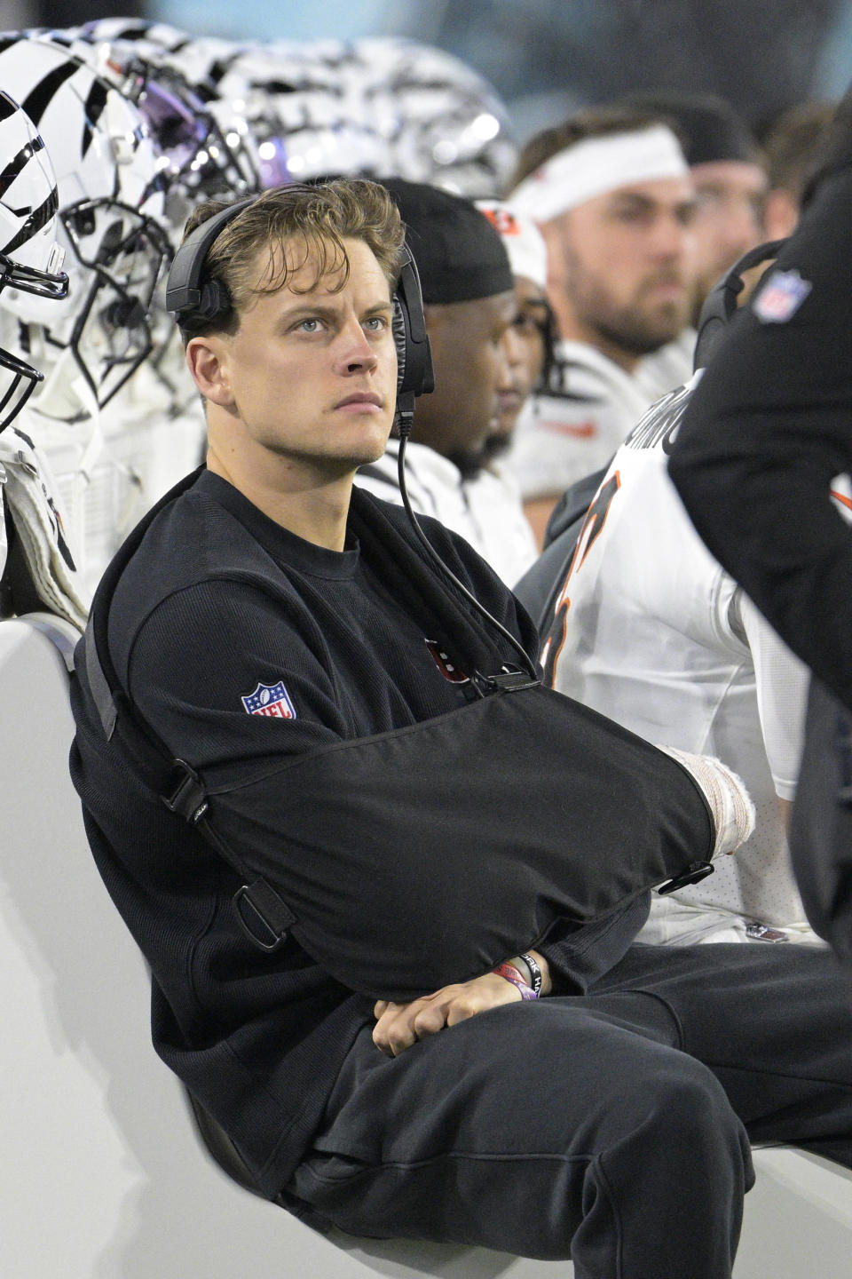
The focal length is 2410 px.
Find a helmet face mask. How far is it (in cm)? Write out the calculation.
Pixel: (114, 289)
Endpoints: (101, 407), (116, 202)
Size in the image = √((116 - 101)² + (407 - 202)²) = 206 px
Actual size ≈ 19.1 cm
Distance from the camera = focal length × actual size / size in the image = 2410 × 19.1 / 206 = 223.5 cm
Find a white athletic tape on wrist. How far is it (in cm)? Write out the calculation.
Pixel: (720, 798)
Endpoints: (658, 742), (745, 840)
Size in the image = √((745 - 658)² + (840 - 742)²) = 131 px
Actual size ≈ 8.6 cm
Distance from the camera = focal length × actual size / size in the image = 2410 × 8.6 / 131 = 158.2 cm
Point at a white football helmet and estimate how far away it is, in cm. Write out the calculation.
Pixel: (174, 123)
Endpoints: (99, 23), (227, 197)
Size in the image = √((227 - 99)² + (197 - 23)²) = 216 px
Actual size ≈ 21.5 cm
Distance from the camera = focal length × actual size / size in the image = 2410 × 21.5 / 216 = 239.9 cm
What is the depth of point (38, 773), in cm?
154.1
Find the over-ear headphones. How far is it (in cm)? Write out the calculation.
Pixel: (217, 302)
Endpoints: (171, 264), (427, 343)
Size in the image = √((427 - 171)² + (343 - 264)²) = 268 px
Actual size ≈ 17.4 cm
Distance from the camera = focal length × actual size / size in the image = 2410 × 17.4 / 268 = 156.5 cm
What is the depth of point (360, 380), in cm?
155.8
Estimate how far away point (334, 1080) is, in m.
1.48
